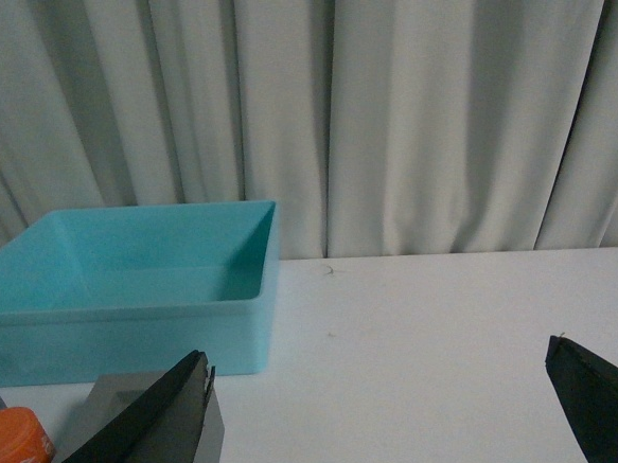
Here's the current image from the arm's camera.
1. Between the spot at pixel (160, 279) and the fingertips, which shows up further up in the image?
the spot at pixel (160, 279)
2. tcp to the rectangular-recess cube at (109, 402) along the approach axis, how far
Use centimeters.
14.3
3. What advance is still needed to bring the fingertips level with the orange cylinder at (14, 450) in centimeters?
10.4
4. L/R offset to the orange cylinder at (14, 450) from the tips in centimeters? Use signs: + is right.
-22.0
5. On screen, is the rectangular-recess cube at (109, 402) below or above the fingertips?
below
